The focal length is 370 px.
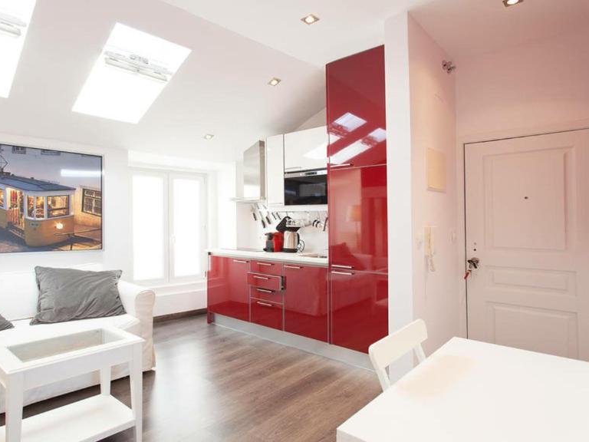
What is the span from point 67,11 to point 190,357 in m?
2.80

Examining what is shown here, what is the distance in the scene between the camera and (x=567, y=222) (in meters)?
2.81

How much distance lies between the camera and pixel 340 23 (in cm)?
254

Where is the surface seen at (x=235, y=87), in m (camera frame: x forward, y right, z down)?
(3.38, -0.56, -1.25)

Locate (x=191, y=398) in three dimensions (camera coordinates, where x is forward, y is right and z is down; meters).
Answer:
(2.45, -0.71, 1.21)

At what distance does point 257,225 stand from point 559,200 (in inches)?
125

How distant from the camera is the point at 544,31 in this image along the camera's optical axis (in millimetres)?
2770

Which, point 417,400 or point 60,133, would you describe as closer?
point 417,400

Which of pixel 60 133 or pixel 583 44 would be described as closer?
pixel 583 44

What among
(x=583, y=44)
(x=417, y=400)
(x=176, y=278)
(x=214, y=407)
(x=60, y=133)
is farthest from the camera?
(x=176, y=278)

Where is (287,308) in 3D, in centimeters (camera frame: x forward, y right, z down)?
(353, -8, 84)

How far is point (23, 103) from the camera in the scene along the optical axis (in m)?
2.84

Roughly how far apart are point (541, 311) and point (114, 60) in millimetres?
3867

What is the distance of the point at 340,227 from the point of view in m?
3.10

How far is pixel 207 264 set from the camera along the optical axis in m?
4.46

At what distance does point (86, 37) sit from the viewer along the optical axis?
2.46 meters

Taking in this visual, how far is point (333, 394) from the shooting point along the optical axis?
259 cm

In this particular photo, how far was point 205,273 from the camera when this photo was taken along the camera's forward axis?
4.81m

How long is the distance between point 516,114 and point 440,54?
0.74 metres

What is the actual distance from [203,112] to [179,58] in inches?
25.3

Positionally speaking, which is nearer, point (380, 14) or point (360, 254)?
point (380, 14)

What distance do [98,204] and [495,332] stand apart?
389cm

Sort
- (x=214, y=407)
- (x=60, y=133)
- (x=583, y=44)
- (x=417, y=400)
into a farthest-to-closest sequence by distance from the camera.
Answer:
(x=60, y=133)
(x=583, y=44)
(x=214, y=407)
(x=417, y=400)
